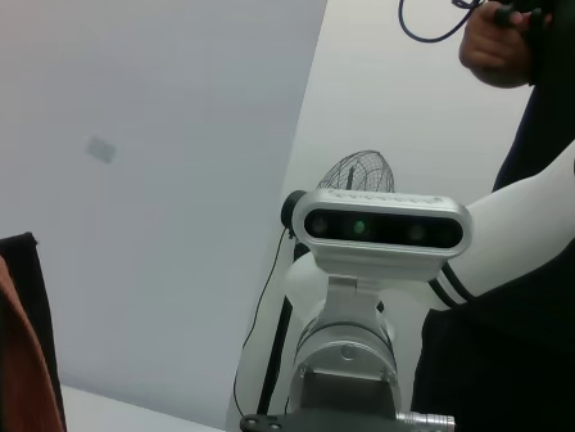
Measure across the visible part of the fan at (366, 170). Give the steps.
True size ≈ 18.4 cm
Edge pixels: (331, 168), (391, 172)
Size in pixels = √((391 - 331)² + (172 - 168)²) = 60 px
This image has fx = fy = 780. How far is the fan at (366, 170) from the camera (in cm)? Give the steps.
Depth = focal length × true size / size in pixels = 780 × 18.4 / 60 = 239.2 cm
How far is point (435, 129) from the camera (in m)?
2.417
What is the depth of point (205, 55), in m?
0.827
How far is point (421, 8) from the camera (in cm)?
214.8
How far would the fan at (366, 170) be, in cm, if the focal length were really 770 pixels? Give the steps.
Depth = focal length × true size / size in pixels = 770 × 18.4 / 60 = 236.1 cm
